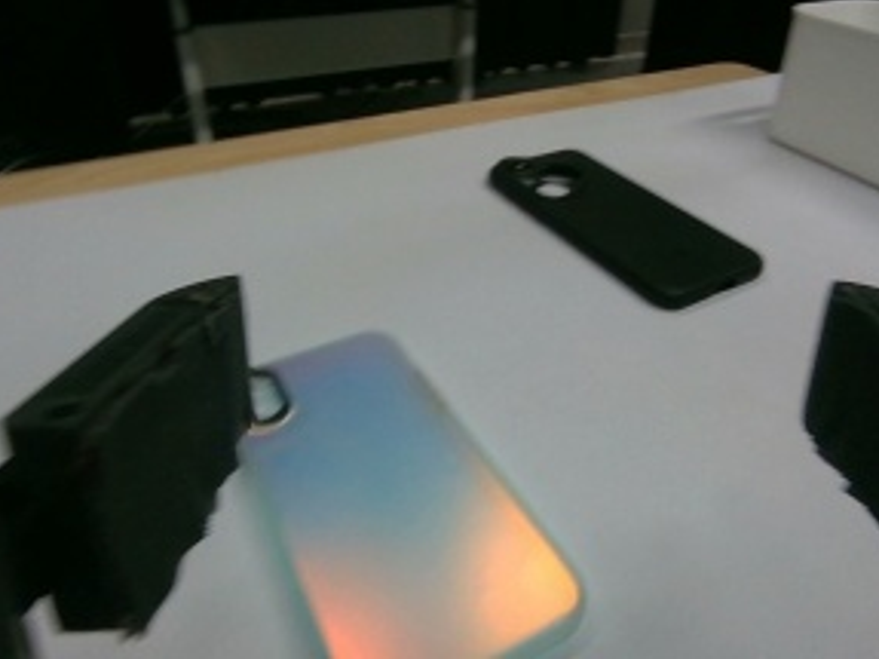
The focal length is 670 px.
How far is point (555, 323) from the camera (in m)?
0.31
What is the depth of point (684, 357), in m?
0.29
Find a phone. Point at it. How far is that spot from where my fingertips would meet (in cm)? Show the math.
Where the fingertips would meet: at (529, 330), depth ≈ 11.2 cm
Phone: at (433, 574), depth ≈ 20.1 cm
Ahead = object depth - fingertip depth = 20.1 - 11.2 = 8.9 cm
Right of the fingertips ≈ -2.1 cm
Down from the fingertips ≈ 8.0 cm
Straight-line distance = sqrt(ahead^2 + right^2 + down^2) = sqrt(8.9^2 + (-2.1)^2 + 8.0^2) = 12.1 cm
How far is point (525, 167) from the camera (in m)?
0.42
